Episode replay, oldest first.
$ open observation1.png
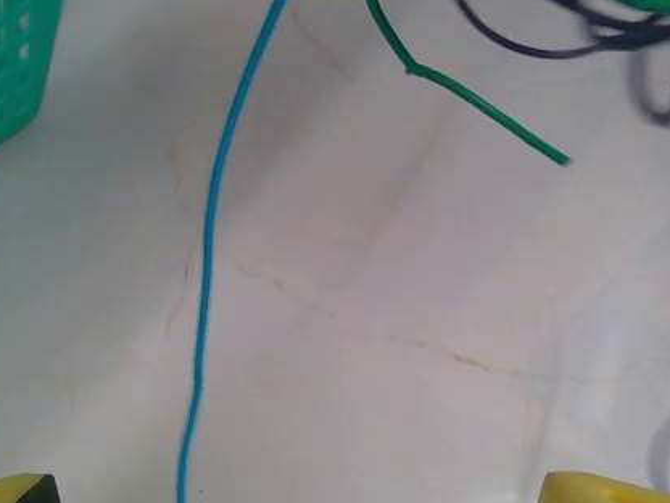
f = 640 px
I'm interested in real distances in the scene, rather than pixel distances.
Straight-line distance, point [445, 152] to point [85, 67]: 16.9 cm.
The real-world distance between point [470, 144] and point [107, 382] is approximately 19.9 cm.
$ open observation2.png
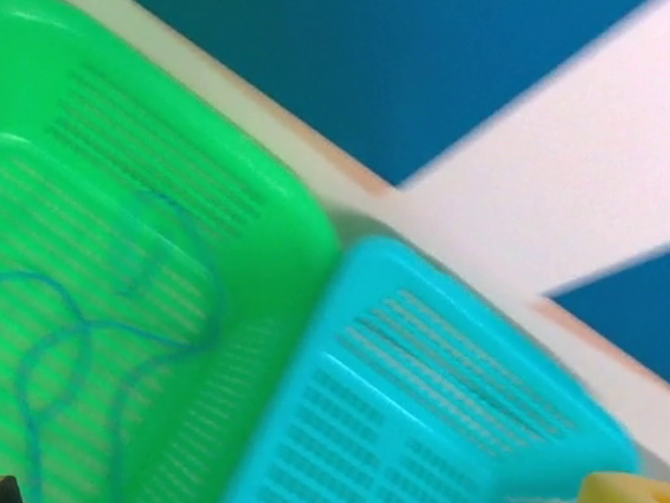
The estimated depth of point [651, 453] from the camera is 53.2 cm.
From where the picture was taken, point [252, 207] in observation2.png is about 38.8 cm away.
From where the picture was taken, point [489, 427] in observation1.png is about 22.2 cm away.
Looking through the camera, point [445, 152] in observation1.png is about 30.1 cm away.
